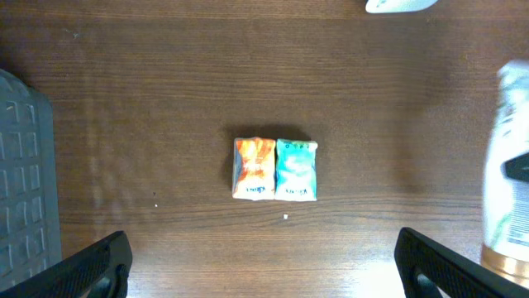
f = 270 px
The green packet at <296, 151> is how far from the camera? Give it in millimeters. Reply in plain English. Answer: Somewhere near 325 millimeters.
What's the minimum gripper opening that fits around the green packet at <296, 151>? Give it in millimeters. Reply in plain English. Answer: Something like 47 millimeters.
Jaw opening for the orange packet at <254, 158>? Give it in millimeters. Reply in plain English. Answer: Somewhere near 51 millimeters.
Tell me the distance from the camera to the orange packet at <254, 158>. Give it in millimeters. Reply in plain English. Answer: That's 327 millimeters.
